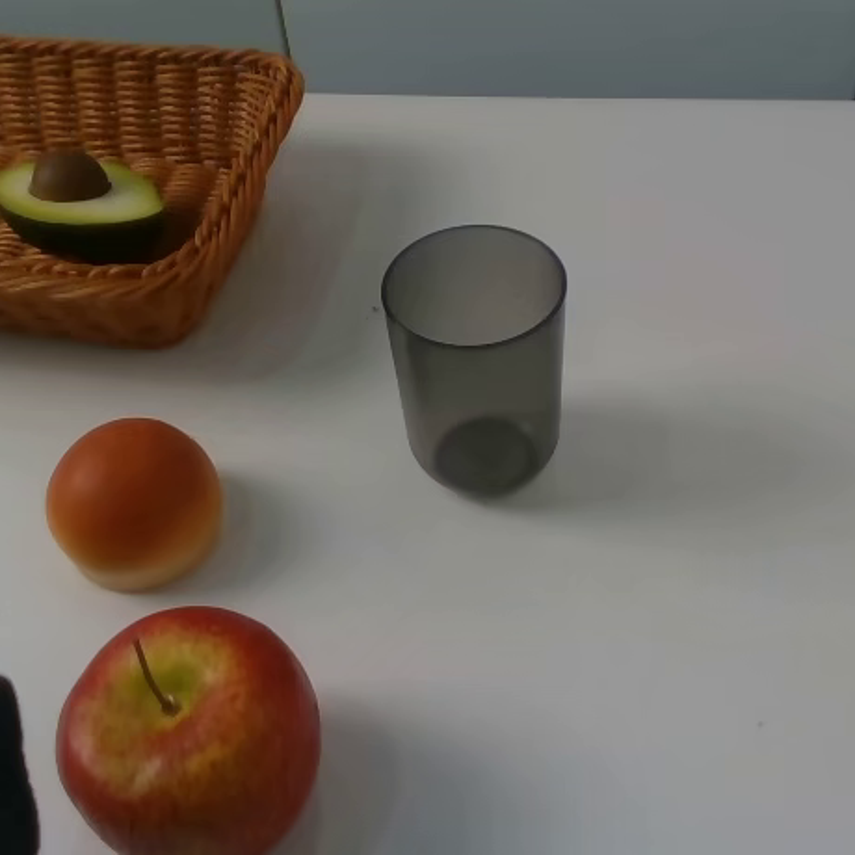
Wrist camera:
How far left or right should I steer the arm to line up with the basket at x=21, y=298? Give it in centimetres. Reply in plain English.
The sideways correction needed to align the end effector with the basket at x=21, y=298 is 18.0 centimetres left.

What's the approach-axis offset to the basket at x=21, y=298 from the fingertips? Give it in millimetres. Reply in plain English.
In the pointing direction, the distance still to close between the jaws and the basket at x=21, y=298 is 379 millimetres.

